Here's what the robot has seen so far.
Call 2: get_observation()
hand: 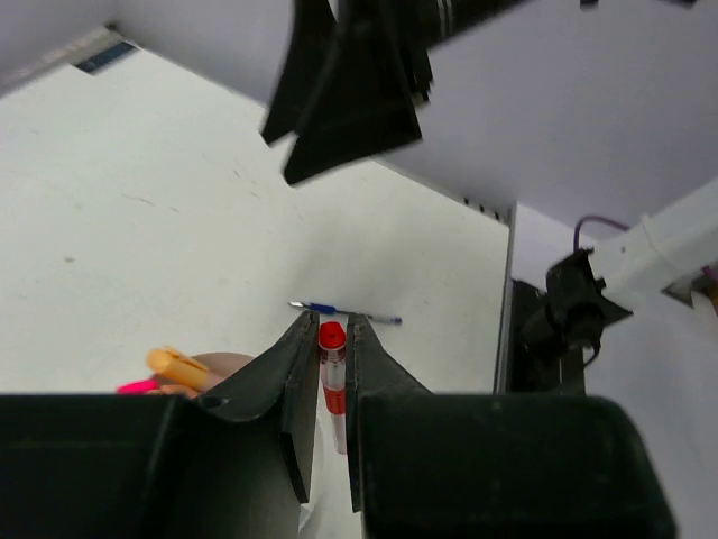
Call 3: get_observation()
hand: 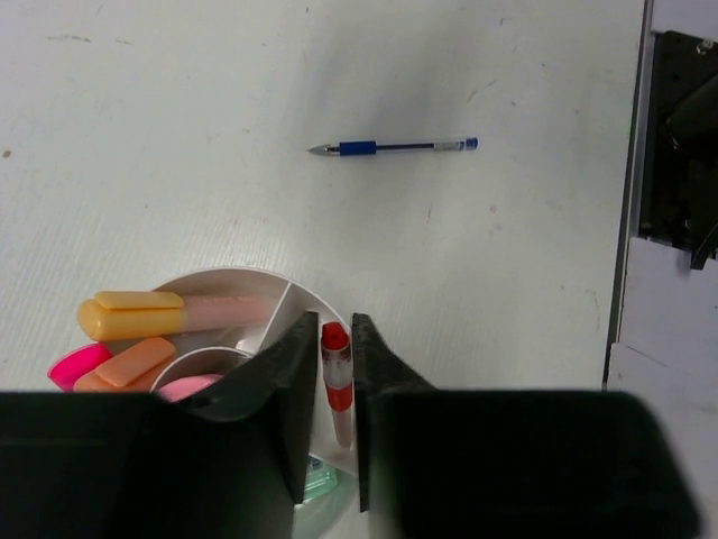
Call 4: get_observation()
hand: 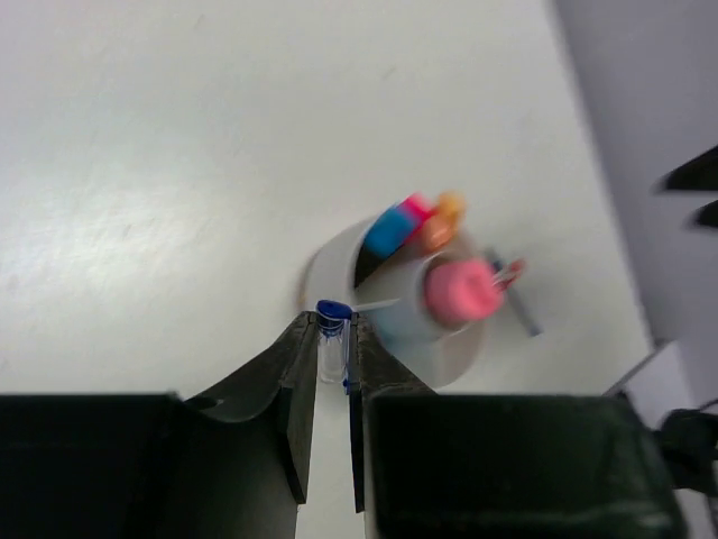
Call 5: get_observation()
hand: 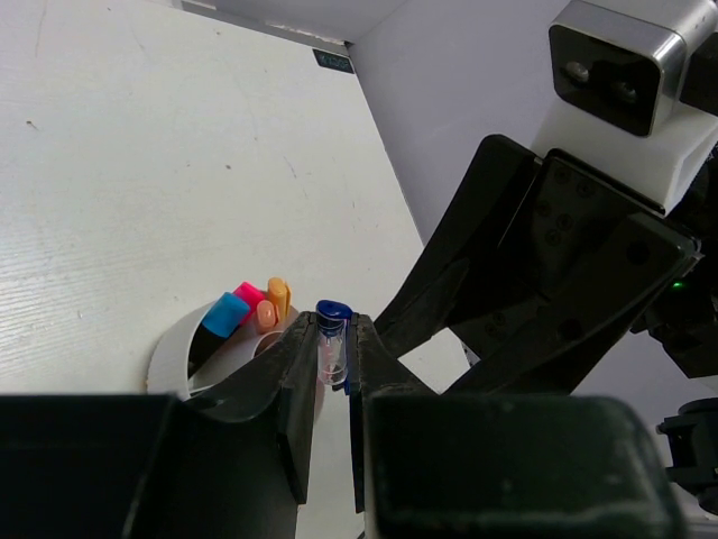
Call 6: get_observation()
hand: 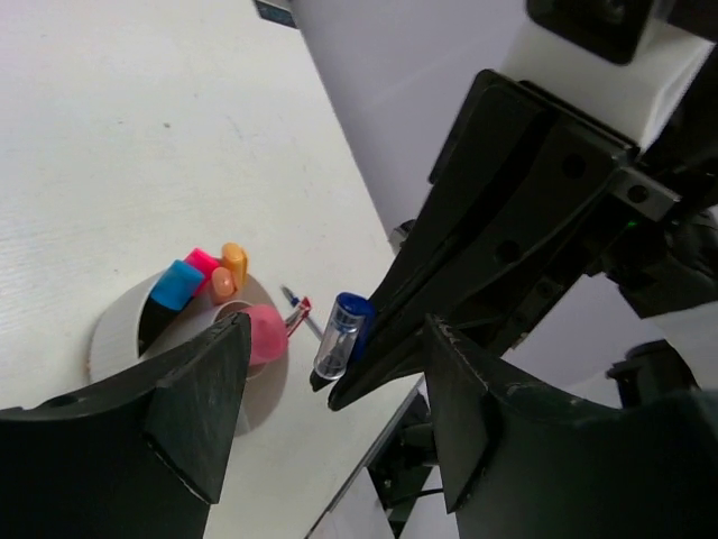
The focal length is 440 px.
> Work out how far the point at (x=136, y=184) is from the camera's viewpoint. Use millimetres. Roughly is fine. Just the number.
440
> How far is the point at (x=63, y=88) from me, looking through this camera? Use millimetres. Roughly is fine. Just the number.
406
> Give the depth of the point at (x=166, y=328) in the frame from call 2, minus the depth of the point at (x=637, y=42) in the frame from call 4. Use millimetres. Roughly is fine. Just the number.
-230
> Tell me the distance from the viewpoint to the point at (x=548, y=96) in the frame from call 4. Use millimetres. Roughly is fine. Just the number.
651
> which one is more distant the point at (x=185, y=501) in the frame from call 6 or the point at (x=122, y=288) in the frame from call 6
point at (x=122, y=288) in the frame from call 6
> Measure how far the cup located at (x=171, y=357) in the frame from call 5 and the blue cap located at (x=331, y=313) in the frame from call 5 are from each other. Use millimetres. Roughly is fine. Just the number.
263
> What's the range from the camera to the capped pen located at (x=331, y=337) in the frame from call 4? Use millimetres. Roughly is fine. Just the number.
150
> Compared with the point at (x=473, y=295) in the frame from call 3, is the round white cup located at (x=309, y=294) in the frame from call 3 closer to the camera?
Yes
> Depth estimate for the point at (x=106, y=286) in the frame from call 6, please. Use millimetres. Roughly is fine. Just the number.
388
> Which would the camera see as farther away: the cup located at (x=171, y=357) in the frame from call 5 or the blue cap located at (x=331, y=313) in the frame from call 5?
cup
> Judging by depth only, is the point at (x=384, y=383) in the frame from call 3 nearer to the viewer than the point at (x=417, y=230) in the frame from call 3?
Yes
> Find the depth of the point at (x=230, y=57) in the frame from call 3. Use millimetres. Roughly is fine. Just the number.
364
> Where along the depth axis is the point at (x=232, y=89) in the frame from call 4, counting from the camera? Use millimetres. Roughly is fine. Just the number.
384
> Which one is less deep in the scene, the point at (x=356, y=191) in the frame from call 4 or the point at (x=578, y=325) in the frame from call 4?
point at (x=356, y=191) in the frame from call 4
